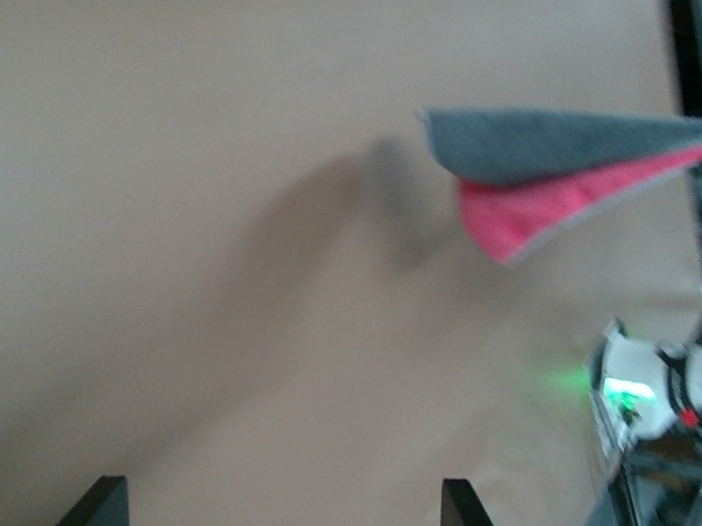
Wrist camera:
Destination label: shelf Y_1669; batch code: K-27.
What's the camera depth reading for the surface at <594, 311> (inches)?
42.3
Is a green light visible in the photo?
Yes, a green light is visible.
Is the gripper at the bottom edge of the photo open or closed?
The gripper is open.
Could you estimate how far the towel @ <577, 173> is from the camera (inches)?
20.5
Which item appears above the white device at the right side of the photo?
A blue-grey and pink cloth
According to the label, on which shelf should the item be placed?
The item should be placed on shelf Y_1669.
